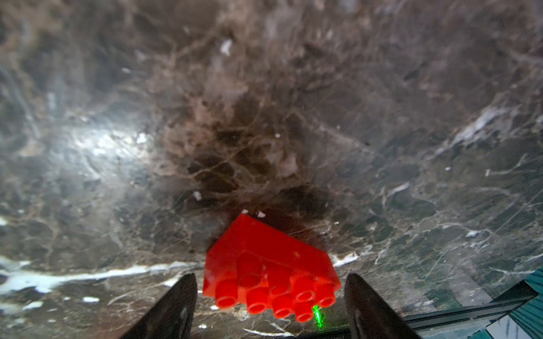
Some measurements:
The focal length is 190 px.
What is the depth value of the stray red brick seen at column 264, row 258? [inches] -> Depth: 3.1 in.
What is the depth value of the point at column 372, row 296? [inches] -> Depth: 3.0 in.
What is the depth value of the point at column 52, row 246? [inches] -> Depth: 3.1 in.
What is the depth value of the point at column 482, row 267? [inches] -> Depth: 7.6 in.
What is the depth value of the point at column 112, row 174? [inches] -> Depth: 2.6 in.
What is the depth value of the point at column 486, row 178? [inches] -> Depth: 4.2 in.
